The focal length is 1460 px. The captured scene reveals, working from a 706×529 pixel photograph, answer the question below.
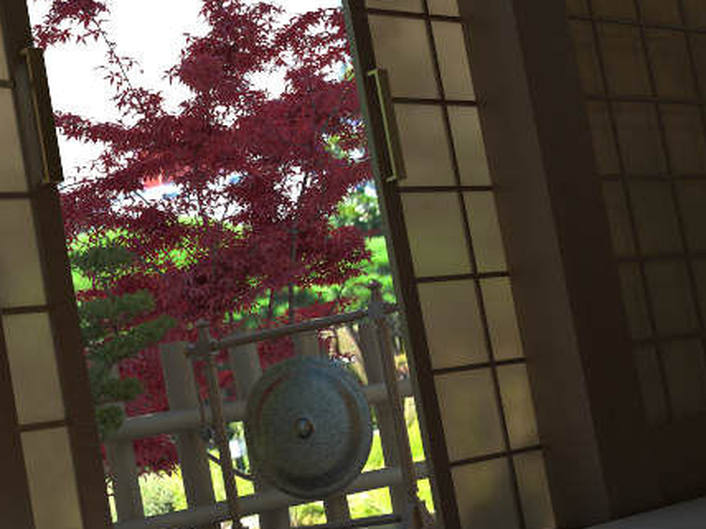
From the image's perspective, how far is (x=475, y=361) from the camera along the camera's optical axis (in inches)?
159

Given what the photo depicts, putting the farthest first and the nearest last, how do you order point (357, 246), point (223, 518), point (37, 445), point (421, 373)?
point (357, 246) → point (223, 518) → point (421, 373) → point (37, 445)

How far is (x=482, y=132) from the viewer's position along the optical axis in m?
4.24

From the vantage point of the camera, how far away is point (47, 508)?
3003mm

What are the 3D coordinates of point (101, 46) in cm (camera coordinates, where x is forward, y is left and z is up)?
(1065, 184, 159)

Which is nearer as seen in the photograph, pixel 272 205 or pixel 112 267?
pixel 112 267

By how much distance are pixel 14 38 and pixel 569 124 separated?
1708 mm

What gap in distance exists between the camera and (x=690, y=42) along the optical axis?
494cm

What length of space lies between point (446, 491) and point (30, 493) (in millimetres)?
1257

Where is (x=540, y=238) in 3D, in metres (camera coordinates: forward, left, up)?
(4.12, -0.51, 0.07)

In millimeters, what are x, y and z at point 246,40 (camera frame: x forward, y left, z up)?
(7850, 571, 1193)

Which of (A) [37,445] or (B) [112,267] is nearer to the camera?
(A) [37,445]

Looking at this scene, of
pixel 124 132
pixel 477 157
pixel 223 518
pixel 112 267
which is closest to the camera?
pixel 477 157

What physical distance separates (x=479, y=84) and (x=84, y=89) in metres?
6.73

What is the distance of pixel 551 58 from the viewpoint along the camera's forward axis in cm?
423

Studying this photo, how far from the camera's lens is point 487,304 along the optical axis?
413 cm

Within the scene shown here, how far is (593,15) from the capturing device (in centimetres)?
458

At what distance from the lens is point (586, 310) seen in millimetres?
4100

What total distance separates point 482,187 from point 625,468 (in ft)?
2.90

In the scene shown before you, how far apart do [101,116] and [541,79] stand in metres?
6.81

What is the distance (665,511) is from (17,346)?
6.06ft

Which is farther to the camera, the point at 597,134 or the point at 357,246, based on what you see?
the point at 357,246

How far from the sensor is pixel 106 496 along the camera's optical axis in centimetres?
310
